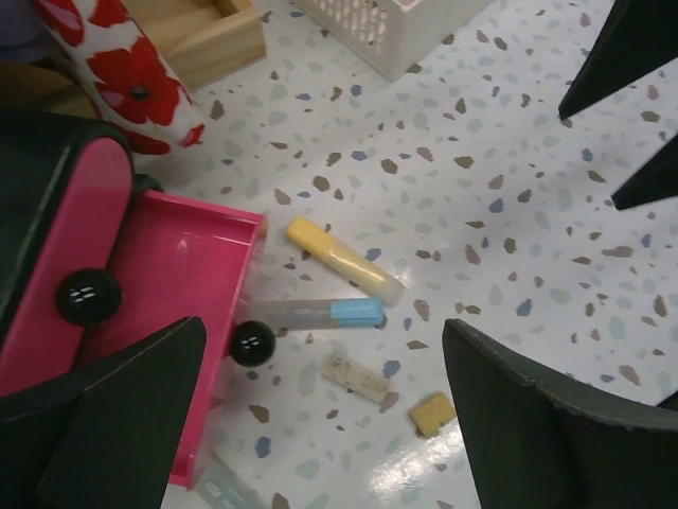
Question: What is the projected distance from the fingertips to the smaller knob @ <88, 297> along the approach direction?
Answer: 1.6 inches

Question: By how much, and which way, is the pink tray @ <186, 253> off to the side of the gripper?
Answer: 4.1 inches left

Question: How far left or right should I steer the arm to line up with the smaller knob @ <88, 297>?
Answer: 4.7 inches left

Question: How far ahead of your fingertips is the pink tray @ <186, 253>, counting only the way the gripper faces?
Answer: 4.7 inches

